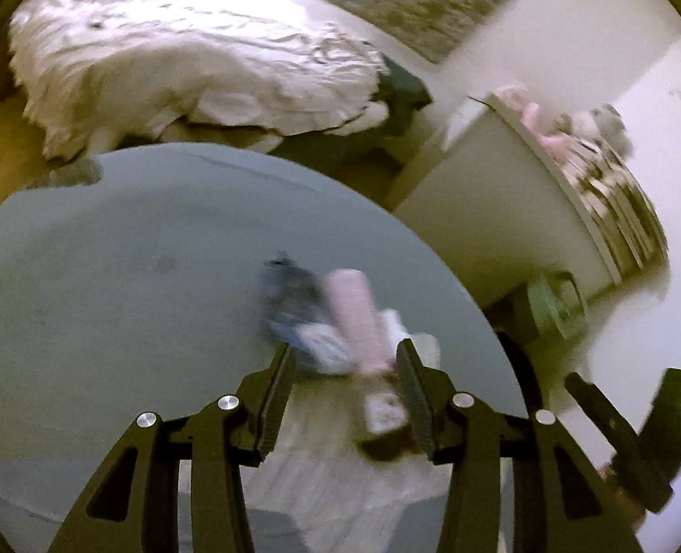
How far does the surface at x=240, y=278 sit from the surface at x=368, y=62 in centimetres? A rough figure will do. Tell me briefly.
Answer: I'd say 127cm.
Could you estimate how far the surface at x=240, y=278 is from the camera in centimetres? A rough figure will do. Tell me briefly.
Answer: 17cm, roughly.
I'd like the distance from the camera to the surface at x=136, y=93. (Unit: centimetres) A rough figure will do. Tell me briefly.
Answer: Around 24cm.
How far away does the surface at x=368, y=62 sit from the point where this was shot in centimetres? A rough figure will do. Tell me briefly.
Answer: The camera is 99cm from the surface at x=368, y=62.
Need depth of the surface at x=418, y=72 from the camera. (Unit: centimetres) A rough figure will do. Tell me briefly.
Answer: Roughly 132cm from the viewpoint.
